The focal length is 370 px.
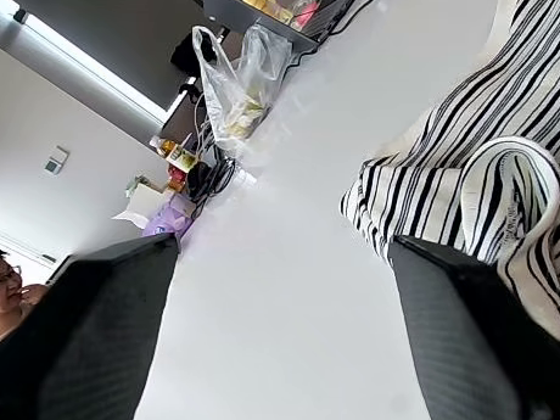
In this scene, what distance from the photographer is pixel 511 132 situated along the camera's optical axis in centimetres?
18.9

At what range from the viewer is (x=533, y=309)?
0.11 meters

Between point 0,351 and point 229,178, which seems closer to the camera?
point 0,351

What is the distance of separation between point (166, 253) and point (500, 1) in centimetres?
29.8

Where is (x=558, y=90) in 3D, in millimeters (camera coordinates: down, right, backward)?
(-59, 139, -182)

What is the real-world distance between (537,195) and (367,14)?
547mm

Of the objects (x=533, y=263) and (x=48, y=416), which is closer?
(x=48, y=416)

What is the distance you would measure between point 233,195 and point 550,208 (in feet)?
1.77

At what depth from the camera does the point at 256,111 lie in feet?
2.64

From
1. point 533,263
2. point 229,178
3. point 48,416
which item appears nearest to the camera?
point 48,416

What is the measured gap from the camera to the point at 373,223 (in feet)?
0.71

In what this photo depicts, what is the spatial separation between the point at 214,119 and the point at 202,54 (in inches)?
5.15

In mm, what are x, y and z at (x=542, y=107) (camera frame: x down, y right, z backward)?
(-51, 132, -184)

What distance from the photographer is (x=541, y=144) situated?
0.566ft

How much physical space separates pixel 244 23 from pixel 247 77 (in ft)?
0.40

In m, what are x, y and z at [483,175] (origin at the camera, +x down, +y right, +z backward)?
(-0.015, 0.090, -0.161)

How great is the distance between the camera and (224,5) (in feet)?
2.62

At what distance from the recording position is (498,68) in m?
0.23

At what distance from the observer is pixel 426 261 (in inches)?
3.00

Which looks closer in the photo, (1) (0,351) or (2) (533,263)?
(1) (0,351)

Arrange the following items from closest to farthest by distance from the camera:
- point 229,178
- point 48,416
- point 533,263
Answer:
1. point 48,416
2. point 533,263
3. point 229,178

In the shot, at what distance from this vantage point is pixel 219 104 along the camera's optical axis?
795mm

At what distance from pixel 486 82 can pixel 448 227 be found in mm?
111
